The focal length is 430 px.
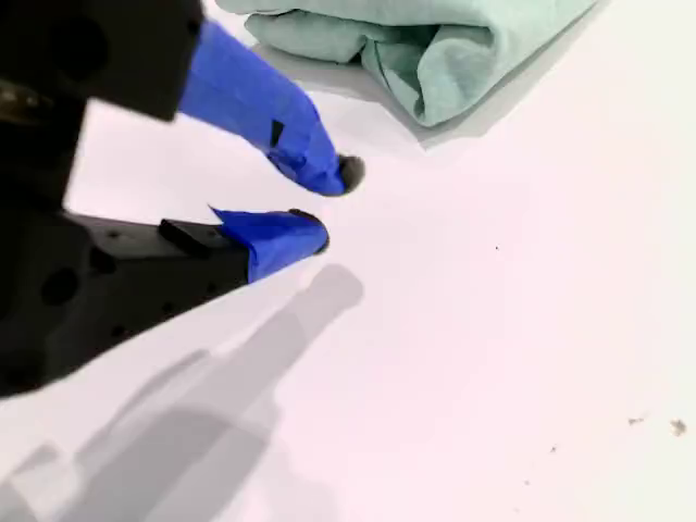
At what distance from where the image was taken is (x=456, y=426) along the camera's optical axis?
0.334 feet

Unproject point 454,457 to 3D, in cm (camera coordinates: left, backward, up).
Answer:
(-2.4, -9.8, -4.4)

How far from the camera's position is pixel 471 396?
10.5cm

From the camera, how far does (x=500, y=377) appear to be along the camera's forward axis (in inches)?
4.13

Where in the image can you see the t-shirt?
(435,49)

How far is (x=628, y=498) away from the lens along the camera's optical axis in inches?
3.27

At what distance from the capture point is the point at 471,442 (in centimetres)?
9.9

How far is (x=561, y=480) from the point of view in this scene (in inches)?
3.48

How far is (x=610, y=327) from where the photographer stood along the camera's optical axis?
0.103m

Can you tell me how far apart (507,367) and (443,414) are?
2.0 centimetres

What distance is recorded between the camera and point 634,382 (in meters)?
0.094

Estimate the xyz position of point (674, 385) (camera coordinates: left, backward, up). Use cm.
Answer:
(-6.9, -9.1, -2.5)

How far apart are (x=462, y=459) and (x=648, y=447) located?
3.7 centimetres

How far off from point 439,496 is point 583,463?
0.031m
